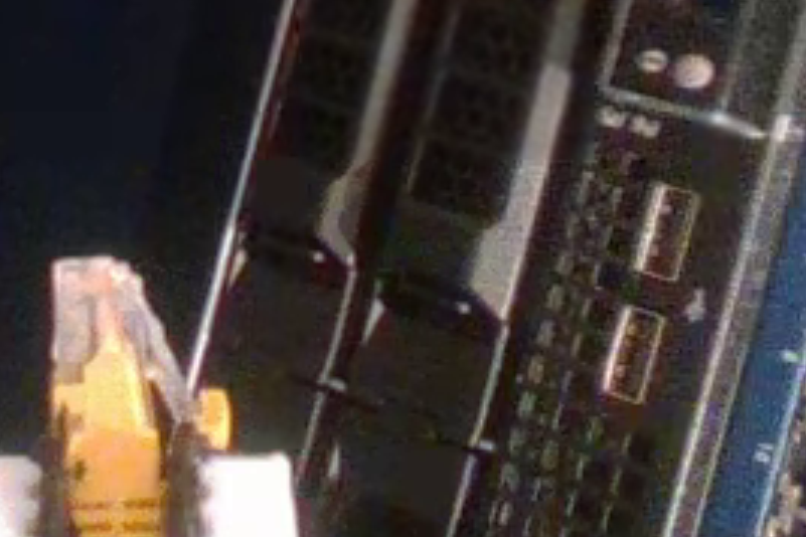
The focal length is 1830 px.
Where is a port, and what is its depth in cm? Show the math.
Position in the image: (638, 330)
Edge pixels: (620, 395), (643, 311)
Size in pixels = sqrt((643 - 620)^2 + (395 - 311)^2) = 87 px
Physical size: about 1.3 cm
Depth = focal length * physical size / size in pixels = 1830 * 1.3 / 87 = 27.3 cm
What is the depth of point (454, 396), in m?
0.278
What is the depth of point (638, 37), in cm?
27.0
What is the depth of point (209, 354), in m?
0.306
